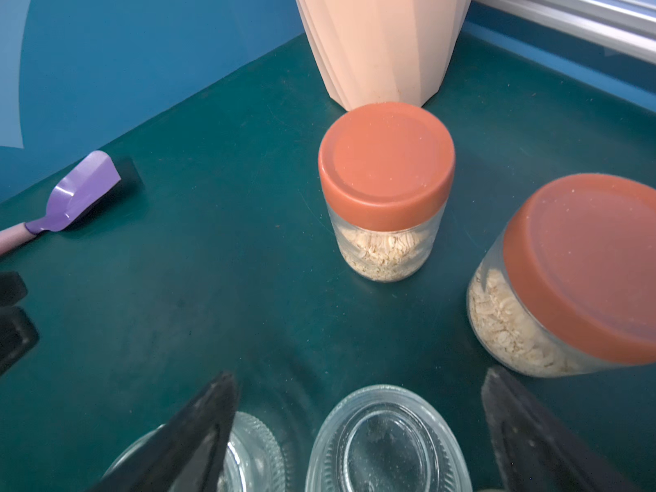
The distance separating the jar at (602, 284) from the fingertips is 11 centimeters.
